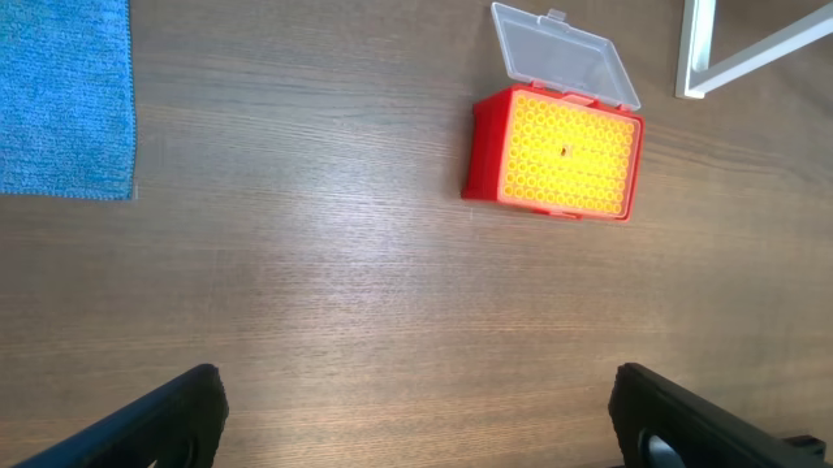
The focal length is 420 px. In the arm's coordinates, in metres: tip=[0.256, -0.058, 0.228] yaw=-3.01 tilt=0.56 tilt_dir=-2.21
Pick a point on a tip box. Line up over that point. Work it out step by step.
Tip box: at (560, 154)
Where the gripper would land: (299, 258)
Gap right in the picture ≈ 0.190 m
Gap up in the picture ≈ 0.082 m
Picture right, in the arm's axes = (cos(yaw), sin(yaw)) = (cos(-3.01), sin(-3.01)) = (-0.991, -0.131)
Picture up, in the arm's axes = (-sin(yaw), cos(yaw)) = (0.131, -0.991)
Move = gap right × picture right + gap up × picture up = 0.190 × (-0.991, -0.131) + 0.082 × (0.131, -0.991) = (-0.178, -0.106) m
Goal = tip + move = (0.256, -0.058) + (-0.178, -0.106) = (0.078, -0.164) m
Length of the move = √((-0.178)² + (-0.106)²) = 0.207 m
Lined up before the move (within 0.02 m)? 0.207 ≥ 0.02, so no
